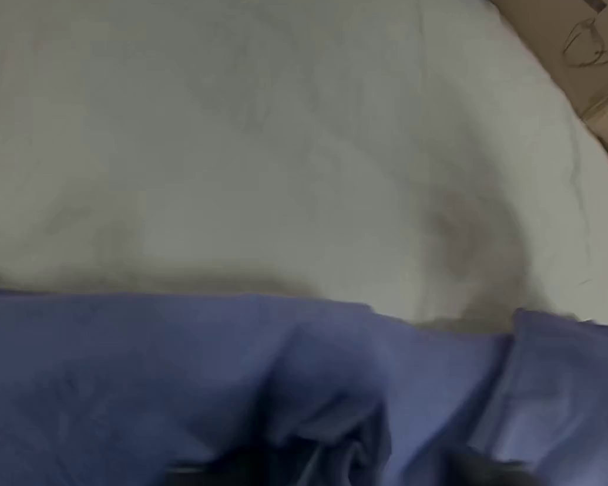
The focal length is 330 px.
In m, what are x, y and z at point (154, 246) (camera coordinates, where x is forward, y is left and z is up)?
(0.140, 0.066, 0.000)

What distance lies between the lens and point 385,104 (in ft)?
0.764

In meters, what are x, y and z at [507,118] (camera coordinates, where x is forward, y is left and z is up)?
(0.302, -0.210, 0.145)

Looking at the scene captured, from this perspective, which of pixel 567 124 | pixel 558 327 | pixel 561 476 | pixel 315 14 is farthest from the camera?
pixel 567 124

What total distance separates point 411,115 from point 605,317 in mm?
259

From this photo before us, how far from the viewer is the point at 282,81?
212mm

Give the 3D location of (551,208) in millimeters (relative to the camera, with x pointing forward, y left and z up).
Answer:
(254, -227, 43)

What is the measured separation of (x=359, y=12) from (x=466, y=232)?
27.5 cm

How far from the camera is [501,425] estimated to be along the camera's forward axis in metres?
0.120

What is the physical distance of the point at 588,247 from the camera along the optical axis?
0.836 ft

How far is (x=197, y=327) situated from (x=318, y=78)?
19.3cm

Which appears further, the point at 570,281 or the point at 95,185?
the point at 570,281

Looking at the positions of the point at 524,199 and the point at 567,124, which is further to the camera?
the point at 567,124

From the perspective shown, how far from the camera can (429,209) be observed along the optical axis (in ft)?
0.642

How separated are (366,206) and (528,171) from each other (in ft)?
0.666

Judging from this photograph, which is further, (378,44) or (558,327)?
(378,44)

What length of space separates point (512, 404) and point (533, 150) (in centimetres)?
28.6

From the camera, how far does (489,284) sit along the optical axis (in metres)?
0.184

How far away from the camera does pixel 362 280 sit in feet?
0.524

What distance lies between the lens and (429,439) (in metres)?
0.123

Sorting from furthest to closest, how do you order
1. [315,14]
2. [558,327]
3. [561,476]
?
[315,14], [558,327], [561,476]

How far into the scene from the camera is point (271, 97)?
0.201 metres
